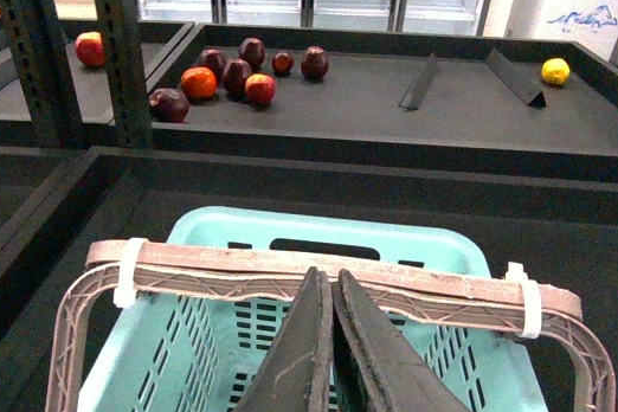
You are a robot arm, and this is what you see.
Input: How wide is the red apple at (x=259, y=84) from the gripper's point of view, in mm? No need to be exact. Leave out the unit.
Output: 72
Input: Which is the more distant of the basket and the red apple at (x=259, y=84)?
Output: red apple
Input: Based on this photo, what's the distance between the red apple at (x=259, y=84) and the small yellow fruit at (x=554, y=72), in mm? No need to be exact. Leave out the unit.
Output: 822
